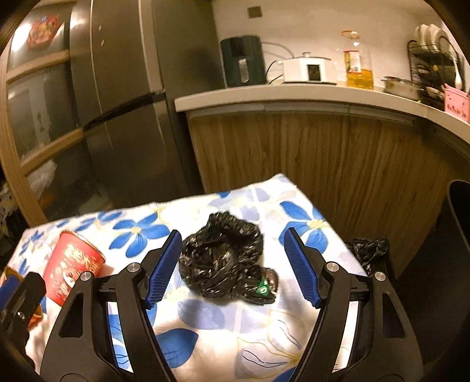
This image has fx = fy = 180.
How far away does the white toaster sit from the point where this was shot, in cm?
About 60.1 centimetres
